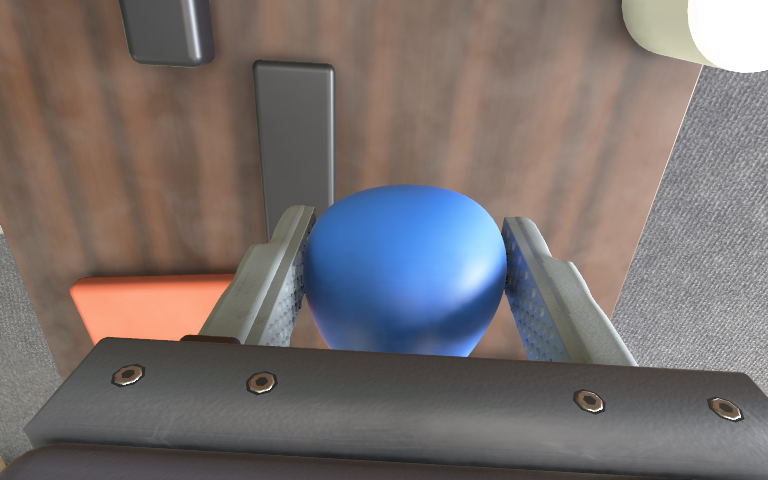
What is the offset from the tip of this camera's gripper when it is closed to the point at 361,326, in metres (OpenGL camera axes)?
(-0.014, -0.024, 0.045)

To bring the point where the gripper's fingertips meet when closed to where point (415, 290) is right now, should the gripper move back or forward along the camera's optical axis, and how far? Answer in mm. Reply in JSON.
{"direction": "back", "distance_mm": 48}

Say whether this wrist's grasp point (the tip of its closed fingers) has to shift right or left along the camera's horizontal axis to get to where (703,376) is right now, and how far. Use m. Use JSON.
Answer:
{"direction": "right", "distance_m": 0.044}

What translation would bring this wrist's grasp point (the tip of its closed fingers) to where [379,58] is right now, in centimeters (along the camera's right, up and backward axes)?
(-1.2, 12.8, -16.1)

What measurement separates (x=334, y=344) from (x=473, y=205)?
57mm

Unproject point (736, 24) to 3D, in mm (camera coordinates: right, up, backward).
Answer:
(180, 110, -231)

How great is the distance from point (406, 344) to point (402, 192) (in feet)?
0.145

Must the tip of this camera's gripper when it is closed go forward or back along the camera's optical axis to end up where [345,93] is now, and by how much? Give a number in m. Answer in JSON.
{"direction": "forward", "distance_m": 0.173}

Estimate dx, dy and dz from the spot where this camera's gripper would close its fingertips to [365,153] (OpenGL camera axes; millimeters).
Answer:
(-23, 67, -194)

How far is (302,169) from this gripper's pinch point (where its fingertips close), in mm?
210

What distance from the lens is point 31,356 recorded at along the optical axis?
102.8 cm

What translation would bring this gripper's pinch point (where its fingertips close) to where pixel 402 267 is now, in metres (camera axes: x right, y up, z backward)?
(-0.004, -0.009, 0.047)

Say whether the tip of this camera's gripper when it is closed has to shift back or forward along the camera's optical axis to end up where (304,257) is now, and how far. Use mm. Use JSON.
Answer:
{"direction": "back", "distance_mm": 25}

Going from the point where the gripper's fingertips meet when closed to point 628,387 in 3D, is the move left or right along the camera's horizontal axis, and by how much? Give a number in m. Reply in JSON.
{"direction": "right", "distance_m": 0.030}

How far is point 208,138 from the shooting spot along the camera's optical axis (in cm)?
35.7

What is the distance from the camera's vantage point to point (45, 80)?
340mm

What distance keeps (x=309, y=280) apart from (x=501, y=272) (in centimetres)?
5.6

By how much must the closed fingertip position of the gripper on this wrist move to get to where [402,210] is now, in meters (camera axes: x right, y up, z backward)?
(-0.003, 0.007, 0.037)

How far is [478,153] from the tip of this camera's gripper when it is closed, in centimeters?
21.3

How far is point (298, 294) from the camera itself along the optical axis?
0.134m
